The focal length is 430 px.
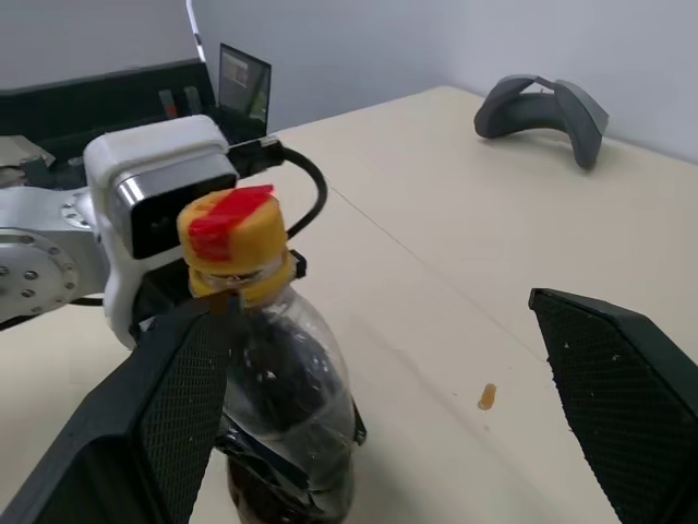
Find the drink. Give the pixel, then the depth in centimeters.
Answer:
[286, 480], 14.7 centimeters

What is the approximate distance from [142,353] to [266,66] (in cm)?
87.3

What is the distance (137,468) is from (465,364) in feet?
0.94

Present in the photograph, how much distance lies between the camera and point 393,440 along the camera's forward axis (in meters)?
0.27

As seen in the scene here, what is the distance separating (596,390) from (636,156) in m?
0.60

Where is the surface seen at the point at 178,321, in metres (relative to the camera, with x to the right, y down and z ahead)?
(-0.030, 0.011, 0.078)

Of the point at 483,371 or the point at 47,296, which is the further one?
the point at 483,371

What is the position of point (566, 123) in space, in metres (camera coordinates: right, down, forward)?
(0.266, -0.163, 0.502)

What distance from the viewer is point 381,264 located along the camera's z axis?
1.370 ft

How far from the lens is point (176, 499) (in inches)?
2.68

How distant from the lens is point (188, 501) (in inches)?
2.85

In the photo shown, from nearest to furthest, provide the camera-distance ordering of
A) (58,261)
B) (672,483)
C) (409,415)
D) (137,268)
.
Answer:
(672,483) < (137,268) < (58,261) < (409,415)

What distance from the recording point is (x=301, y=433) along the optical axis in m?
0.14

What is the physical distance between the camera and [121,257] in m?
0.17

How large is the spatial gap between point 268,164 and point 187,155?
1.73 inches

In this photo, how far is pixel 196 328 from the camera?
3.06 inches

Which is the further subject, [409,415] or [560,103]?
[560,103]

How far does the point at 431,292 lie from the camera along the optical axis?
14.96 inches
